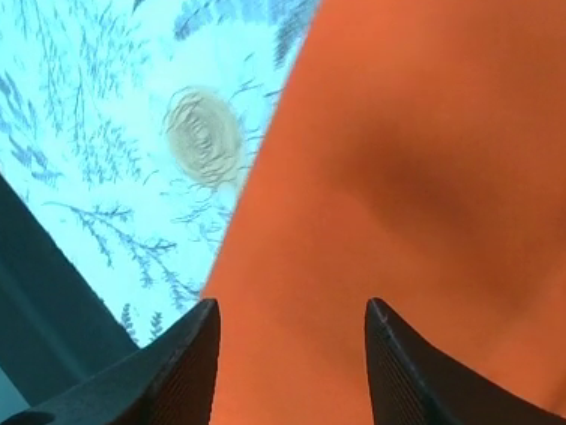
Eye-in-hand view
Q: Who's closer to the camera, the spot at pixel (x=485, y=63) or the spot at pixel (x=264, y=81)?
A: spot at pixel (x=485, y=63)
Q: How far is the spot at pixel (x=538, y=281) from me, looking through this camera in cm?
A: 17.3
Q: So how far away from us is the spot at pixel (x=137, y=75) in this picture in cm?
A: 23.9
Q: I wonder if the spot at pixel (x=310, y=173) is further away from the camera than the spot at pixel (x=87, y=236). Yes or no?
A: no
